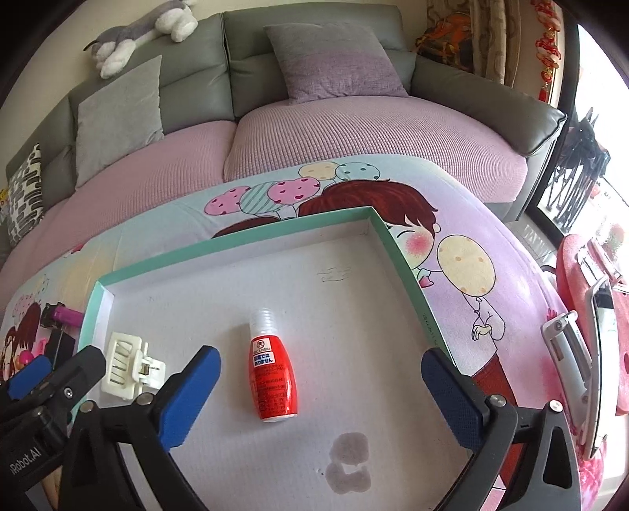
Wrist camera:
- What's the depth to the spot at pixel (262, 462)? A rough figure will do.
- approximately 12 centimetres
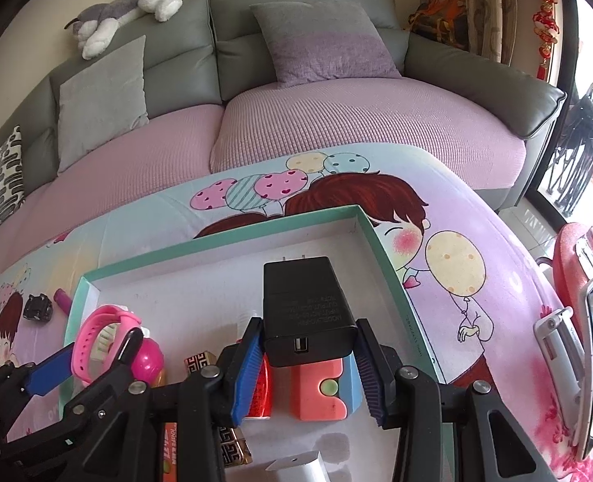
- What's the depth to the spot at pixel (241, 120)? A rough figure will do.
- approximately 49 centimetres
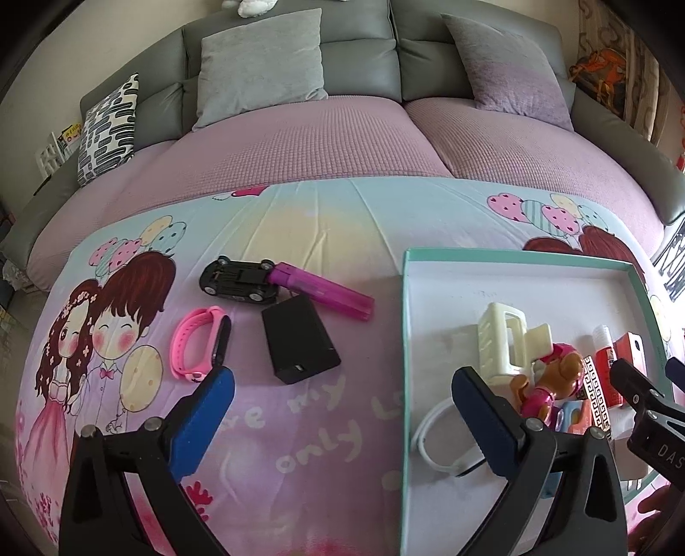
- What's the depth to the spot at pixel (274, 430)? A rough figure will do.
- approximately 16 centimetres
